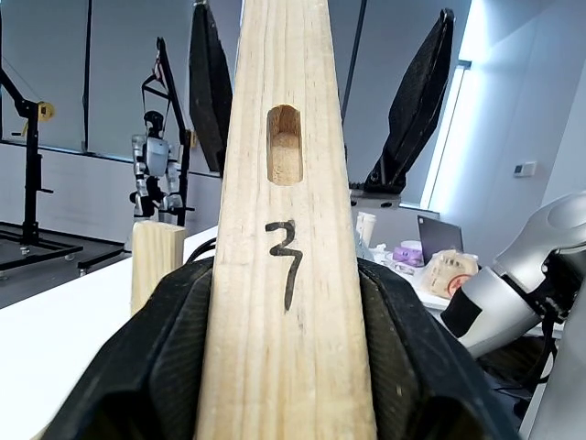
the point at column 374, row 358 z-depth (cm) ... 7
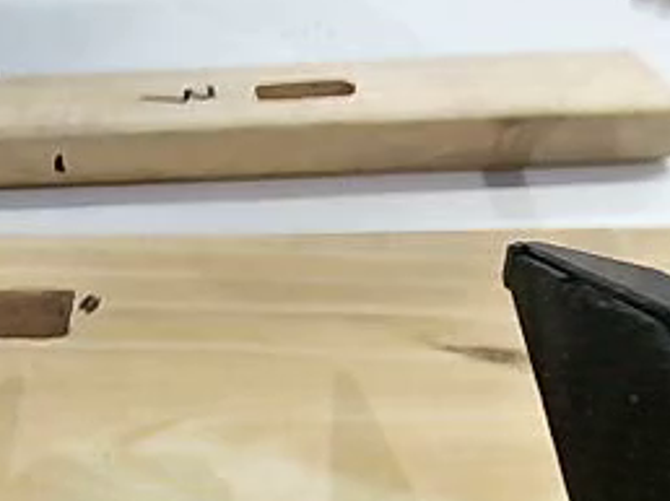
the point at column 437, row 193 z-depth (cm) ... 25
